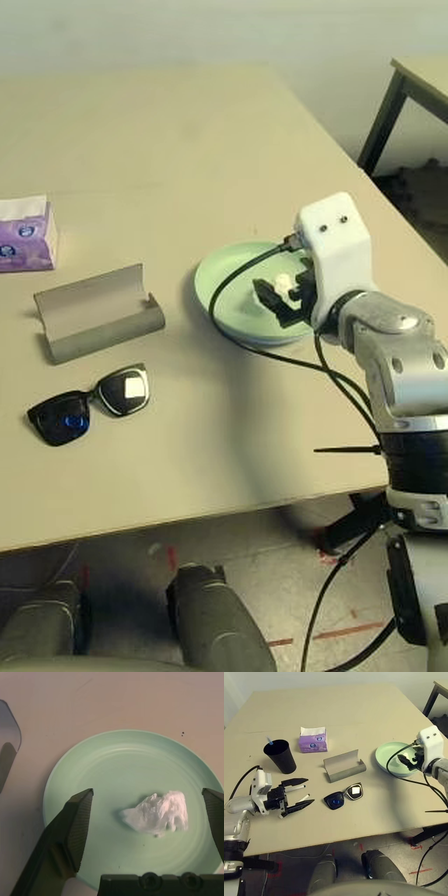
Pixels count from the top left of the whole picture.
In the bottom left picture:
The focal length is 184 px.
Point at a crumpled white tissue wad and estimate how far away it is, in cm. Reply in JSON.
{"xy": [158, 812], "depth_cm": 19.2}
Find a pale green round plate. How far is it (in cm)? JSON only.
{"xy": [80, 784], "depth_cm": 20.4}
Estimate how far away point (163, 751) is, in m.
0.245
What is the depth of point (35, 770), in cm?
21.9
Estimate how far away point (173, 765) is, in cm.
24.3
